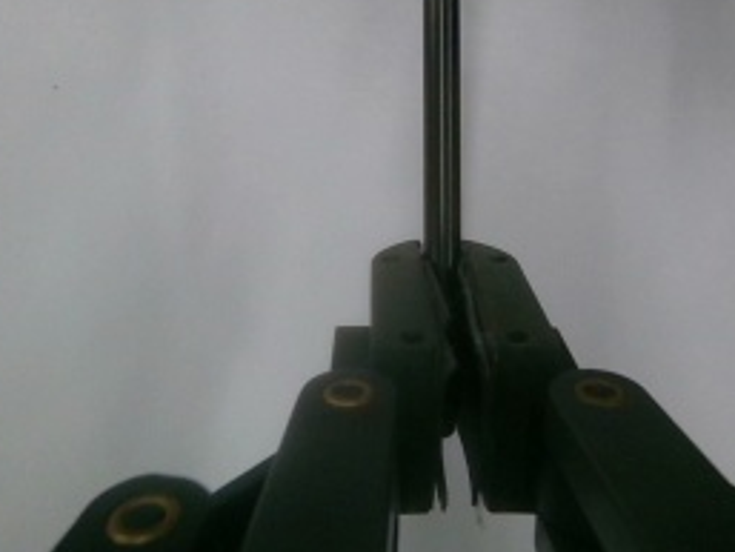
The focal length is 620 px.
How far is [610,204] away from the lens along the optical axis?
0.204 m

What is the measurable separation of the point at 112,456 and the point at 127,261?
0.053 m

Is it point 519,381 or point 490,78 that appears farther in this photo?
point 490,78

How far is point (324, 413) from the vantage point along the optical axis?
7.0 cm

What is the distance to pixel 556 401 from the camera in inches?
2.79

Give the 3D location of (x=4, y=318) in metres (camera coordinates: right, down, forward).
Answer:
(-0.096, 0.011, 0.167)

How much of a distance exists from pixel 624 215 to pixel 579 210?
0.016 metres

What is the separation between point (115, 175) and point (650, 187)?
6.83 inches

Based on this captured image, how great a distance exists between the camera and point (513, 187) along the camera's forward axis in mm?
202

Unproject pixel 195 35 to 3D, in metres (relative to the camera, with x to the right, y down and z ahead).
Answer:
(-0.058, -0.081, 0.207)

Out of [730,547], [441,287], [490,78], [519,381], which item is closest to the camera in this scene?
[730,547]

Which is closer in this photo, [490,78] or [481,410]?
[481,410]

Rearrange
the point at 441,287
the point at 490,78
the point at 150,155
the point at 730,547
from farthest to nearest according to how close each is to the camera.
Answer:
the point at 490,78
the point at 150,155
the point at 441,287
the point at 730,547

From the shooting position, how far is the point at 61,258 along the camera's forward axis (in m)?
0.174

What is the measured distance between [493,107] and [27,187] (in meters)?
0.150

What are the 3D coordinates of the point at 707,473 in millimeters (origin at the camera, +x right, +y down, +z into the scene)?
(33, 19, 59)

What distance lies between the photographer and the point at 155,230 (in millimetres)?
181

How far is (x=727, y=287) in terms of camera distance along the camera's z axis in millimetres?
198

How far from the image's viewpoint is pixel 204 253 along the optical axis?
0.180 metres

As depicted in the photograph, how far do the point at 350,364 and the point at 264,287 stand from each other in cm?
9.6

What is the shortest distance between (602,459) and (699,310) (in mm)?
156

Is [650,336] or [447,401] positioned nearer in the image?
[447,401]

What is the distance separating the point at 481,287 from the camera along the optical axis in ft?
0.312
